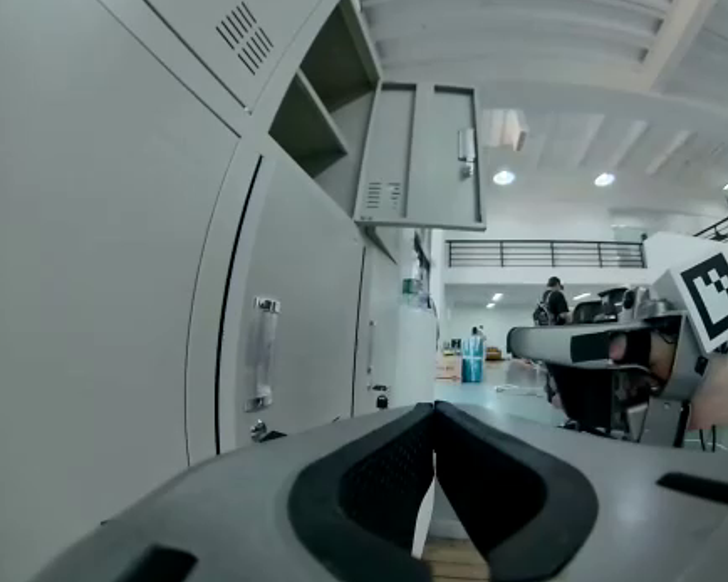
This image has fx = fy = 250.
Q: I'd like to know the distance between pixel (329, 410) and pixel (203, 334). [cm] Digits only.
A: 24.6
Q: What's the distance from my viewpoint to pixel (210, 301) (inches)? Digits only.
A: 8.4
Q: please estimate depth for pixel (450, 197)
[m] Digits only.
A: 0.481
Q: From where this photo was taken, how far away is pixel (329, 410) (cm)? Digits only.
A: 38.7
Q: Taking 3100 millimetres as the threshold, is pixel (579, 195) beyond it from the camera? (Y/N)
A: Y
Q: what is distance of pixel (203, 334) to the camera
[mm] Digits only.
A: 208
